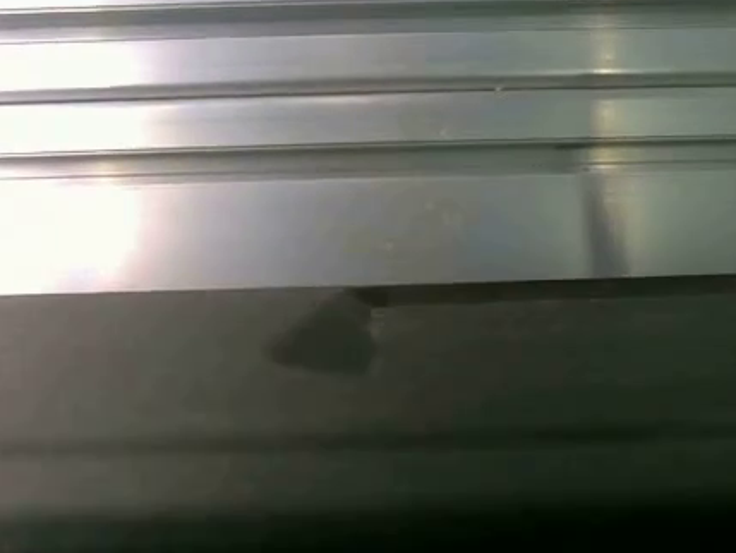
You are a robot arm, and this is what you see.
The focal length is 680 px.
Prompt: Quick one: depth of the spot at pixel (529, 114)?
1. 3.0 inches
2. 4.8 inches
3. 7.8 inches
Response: 3

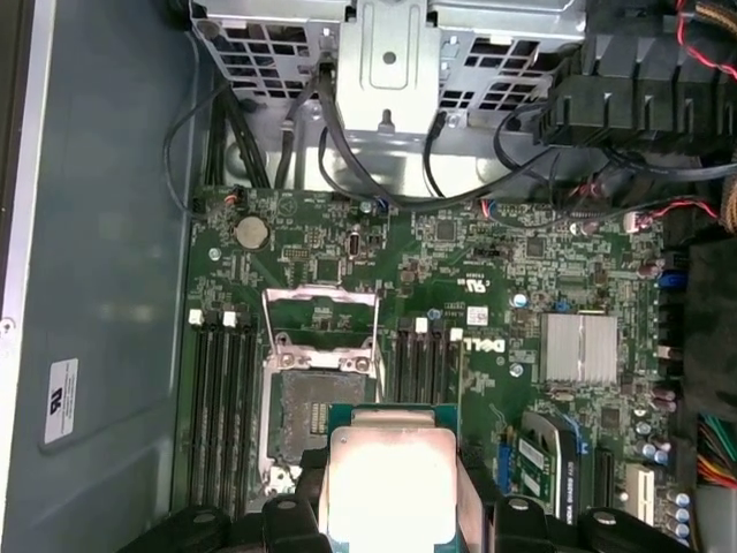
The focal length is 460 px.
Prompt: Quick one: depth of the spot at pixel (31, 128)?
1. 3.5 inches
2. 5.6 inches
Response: 2

